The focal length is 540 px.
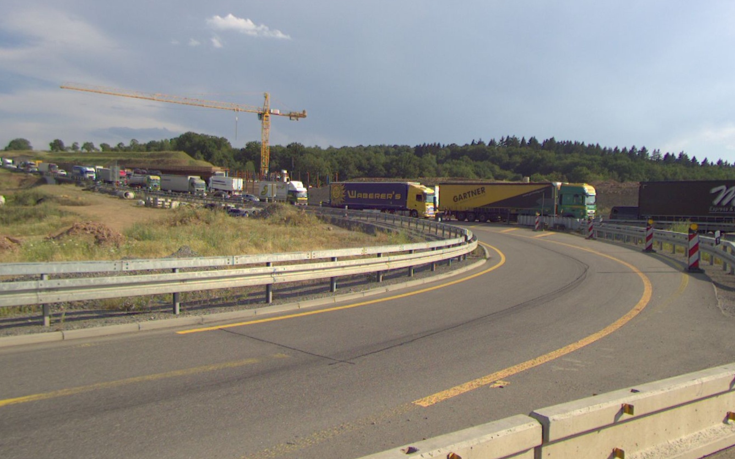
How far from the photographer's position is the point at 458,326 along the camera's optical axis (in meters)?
8.00

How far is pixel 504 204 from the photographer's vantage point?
55.4 m

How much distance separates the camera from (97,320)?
25.2 feet

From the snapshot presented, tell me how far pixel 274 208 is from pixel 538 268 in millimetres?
45287

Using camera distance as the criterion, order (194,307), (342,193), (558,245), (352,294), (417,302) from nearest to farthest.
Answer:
(194,307), (417,302), (352,294), (558,245), (342,193)

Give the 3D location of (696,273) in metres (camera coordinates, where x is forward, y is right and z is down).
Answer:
(15.73, 9.24, 1.20)

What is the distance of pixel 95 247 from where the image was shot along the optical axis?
728 inches

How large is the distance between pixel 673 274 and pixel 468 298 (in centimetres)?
805

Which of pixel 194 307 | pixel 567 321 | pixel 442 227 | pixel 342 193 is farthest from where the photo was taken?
pixel 342 193

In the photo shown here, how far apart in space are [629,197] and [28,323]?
7317cm

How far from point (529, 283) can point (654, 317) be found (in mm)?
4525

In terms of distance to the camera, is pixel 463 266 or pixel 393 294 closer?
pixel 393 294

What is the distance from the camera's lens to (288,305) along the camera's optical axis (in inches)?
385

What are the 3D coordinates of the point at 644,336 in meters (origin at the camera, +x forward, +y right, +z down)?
(7.39, 3.67, 1.36)

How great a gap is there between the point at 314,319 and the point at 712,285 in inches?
410

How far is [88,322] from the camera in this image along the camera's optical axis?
293 inches

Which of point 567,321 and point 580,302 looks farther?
point 580,302

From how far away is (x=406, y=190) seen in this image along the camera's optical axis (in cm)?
6430

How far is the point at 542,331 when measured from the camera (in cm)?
772

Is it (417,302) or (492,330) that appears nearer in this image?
(492,330)

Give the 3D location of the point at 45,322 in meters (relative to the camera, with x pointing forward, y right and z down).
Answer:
(7.41, -4.51, 1.25)

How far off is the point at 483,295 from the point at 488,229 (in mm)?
30791

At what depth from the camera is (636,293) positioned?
38.7 feet
